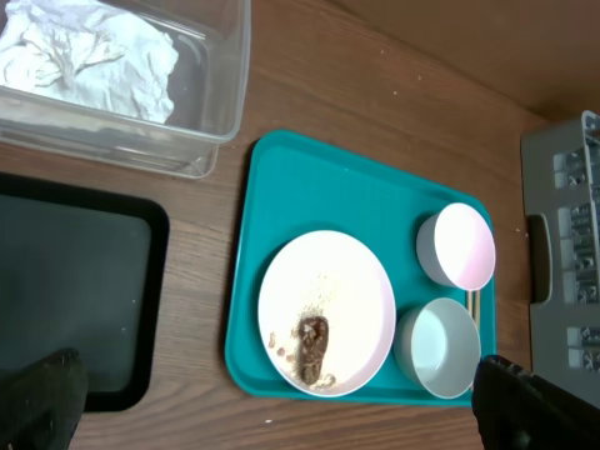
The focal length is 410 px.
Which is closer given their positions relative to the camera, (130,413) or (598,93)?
(130,413)

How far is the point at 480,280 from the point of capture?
0.564 m

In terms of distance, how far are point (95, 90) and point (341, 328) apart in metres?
0.363

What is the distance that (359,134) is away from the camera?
573 millimetres

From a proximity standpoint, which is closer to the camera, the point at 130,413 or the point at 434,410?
the point at 130,413

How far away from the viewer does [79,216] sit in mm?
374

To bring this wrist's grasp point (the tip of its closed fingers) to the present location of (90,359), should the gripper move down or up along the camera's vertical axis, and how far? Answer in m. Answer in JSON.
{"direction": "down", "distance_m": 0.087}

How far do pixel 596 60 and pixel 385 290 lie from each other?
1.702ft

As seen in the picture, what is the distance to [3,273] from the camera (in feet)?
1.103

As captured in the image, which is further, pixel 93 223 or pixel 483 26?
pixel 483 26

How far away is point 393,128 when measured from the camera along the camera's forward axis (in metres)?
0.608

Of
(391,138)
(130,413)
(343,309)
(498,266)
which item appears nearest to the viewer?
(130,413)

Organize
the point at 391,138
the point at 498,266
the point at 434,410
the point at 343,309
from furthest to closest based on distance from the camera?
1. the point at 498,266
2. the point at 391,138
3. the point at 434,410
4. the point at 343,309

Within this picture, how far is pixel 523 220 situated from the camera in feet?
2.356

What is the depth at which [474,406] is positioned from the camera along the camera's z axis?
9.7 centimetres

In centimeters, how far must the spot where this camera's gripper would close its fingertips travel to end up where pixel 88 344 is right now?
32.9

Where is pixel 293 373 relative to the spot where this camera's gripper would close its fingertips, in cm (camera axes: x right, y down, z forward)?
(-0.2, 12.5, 34.1)

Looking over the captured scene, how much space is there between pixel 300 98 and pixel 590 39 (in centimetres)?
44.9

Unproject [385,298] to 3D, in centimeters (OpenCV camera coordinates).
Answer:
(10.6, 9.1, 51.1)

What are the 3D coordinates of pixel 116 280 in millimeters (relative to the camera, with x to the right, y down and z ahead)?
(-175, 53, 379)

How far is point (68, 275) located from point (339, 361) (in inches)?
11.90

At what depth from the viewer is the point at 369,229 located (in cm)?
54.5

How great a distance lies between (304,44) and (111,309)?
417 mm

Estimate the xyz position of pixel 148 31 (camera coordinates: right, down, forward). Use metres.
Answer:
(-0.150, -0.191, 0.393)

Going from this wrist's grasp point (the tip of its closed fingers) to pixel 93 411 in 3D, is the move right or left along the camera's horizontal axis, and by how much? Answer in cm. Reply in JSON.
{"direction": "left", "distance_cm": 17.3}

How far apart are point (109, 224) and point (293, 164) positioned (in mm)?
227

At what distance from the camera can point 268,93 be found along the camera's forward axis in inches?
20.14
